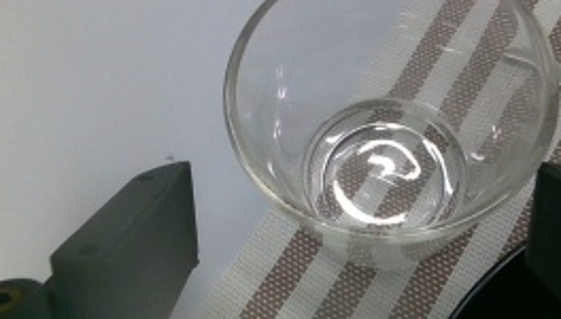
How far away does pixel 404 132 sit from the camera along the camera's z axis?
184 mm

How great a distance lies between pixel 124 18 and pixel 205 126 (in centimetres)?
7.8

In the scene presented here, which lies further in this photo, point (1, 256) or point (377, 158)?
point (1, 256)

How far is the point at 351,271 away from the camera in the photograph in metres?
0.17

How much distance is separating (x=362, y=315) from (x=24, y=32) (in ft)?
0.71

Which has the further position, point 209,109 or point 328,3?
point 209,109

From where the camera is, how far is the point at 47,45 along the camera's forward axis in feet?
0.78

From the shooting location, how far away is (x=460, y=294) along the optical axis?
0.16 metres

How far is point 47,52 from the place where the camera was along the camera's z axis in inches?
9.34

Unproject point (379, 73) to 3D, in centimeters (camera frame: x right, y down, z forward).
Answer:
(4.2, -3.7, 19.4)

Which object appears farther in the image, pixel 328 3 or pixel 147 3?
pixel 147 3

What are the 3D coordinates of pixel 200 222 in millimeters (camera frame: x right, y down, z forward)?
(-32, 25, 190)

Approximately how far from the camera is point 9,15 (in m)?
0.25

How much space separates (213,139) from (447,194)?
99 mm

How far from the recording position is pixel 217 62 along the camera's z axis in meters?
0.21

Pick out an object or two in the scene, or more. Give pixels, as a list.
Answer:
- clear empty glass [392,105]

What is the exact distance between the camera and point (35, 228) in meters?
0.20

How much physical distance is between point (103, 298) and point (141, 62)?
0.566 feet
